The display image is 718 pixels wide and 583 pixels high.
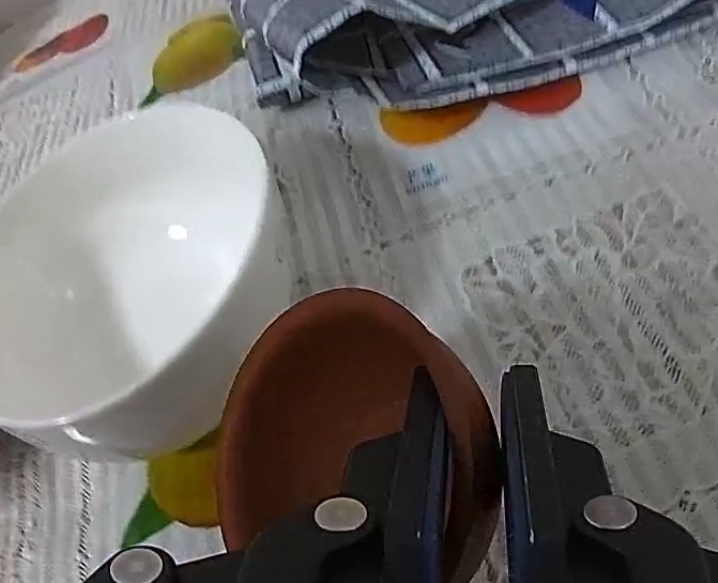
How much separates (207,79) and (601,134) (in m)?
0.212

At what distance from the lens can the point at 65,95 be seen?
0.375m

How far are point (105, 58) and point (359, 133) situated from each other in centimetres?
22.4

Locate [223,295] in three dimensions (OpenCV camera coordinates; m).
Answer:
(-0.033, 0.001, 0.156)

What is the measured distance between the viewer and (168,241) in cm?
23.5

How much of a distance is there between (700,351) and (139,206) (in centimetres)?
19.5

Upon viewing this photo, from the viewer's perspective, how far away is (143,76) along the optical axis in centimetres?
35.6

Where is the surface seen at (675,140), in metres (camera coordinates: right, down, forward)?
(0.114, -0.054, 0.214)

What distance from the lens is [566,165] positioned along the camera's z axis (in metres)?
0.225

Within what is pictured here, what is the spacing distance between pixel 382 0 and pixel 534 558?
0.742ft

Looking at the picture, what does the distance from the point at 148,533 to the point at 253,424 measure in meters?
0.093

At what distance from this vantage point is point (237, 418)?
0.127 m

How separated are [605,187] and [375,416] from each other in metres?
0.133

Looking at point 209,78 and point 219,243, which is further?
point 209,78

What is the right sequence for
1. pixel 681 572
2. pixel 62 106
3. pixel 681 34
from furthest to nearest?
1. pixel 62 106
2. pixel 681 34
3. pixel 681 572

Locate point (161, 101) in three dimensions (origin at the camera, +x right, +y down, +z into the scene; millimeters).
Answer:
(-111, -100, 340)

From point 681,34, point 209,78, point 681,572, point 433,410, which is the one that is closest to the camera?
point 681,572

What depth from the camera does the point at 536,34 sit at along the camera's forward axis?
24.8 centimetres

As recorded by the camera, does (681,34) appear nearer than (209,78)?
Yes

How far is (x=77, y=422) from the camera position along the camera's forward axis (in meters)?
0.149

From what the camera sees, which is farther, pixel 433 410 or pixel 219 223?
pixel 219 223

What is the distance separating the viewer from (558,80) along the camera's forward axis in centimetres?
25.1

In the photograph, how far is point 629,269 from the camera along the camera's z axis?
190mm
